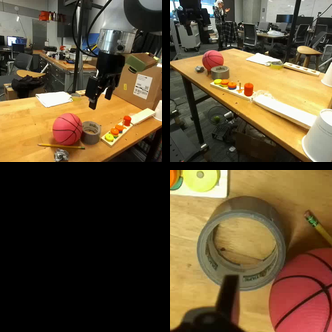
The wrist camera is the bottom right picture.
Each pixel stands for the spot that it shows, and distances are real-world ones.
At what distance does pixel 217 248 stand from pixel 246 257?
0.035 meters

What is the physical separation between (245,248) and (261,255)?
0.020 meters

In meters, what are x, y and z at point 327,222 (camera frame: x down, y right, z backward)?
(-0.032, 0.085, -0.361)

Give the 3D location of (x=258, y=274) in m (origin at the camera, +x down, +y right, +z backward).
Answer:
(0.026, 0.008, -0.357)

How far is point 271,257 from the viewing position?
370mm

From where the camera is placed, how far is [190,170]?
0.324 meters

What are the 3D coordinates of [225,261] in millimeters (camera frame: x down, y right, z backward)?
(12, -29, -389)

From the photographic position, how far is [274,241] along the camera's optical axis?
0.377m

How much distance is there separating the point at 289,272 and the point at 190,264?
138mm

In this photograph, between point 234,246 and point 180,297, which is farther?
point 180,297

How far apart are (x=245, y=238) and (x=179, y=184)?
0.308ft

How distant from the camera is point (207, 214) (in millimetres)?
370

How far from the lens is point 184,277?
0.408 meters

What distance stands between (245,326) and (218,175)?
203 millimetres

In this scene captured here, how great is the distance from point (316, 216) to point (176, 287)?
0.193 m

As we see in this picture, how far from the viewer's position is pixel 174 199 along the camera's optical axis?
36.6cm

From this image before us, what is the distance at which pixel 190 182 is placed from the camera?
33.0 centimetres

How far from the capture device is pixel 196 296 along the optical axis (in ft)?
1.374

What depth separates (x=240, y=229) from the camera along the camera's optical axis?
37.4cm
